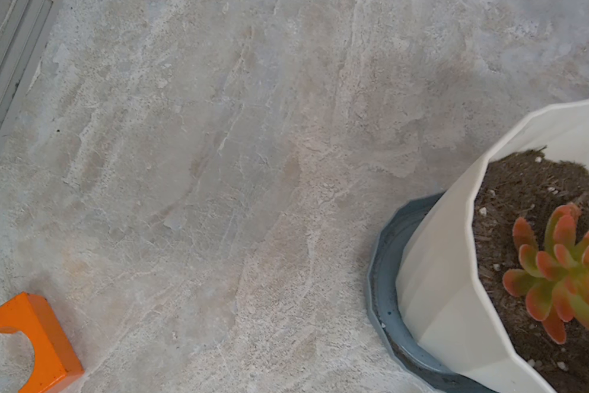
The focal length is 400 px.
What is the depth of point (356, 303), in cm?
29.1
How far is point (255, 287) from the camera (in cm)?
29.1
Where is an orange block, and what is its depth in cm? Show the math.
Location: (26, 315)
Edges: (8, 301), (56, 392)
Size in the image = √((56 - 8)² + (392 - 301)²) = 103 px
Physical size ≈ 6.5 cm
Distance = focal length × physical size / size in the image = 400 × 6.5 / 103 = 25.2 cm
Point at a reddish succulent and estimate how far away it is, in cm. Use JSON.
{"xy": [576, 280], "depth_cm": 19.3}
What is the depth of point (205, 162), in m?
0.311
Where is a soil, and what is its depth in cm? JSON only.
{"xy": [528, 184], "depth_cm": 22.3}
